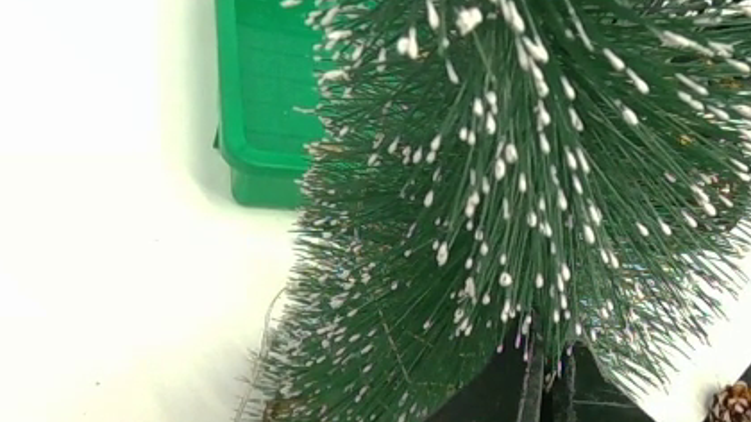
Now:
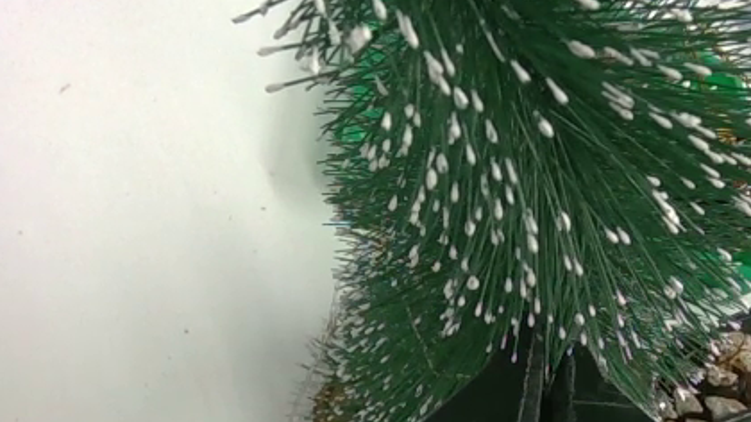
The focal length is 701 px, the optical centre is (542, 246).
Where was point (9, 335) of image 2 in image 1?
out of view
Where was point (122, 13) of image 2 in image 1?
out of view
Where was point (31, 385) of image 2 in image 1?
out of view
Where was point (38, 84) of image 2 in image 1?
out of view
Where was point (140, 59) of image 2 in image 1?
out of view
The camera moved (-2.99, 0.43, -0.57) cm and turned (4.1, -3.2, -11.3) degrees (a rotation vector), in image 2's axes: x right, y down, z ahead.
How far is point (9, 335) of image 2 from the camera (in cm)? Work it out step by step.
In image 1: out of view, so can't triangulate
Depth by eye: about 30.8 cm
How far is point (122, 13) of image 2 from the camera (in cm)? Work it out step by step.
In image 1: out of view, so can't triangulate
Depth by eye: about 41.2 cm
